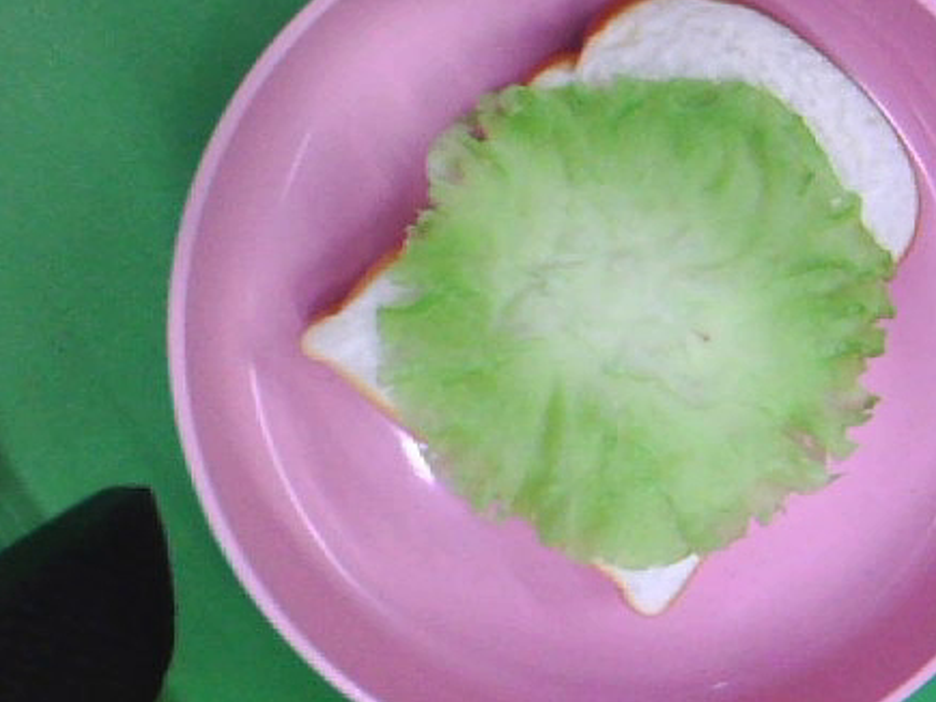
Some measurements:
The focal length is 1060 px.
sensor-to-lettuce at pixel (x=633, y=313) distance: 0.25 meters
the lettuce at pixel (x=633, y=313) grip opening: 0.11 meters
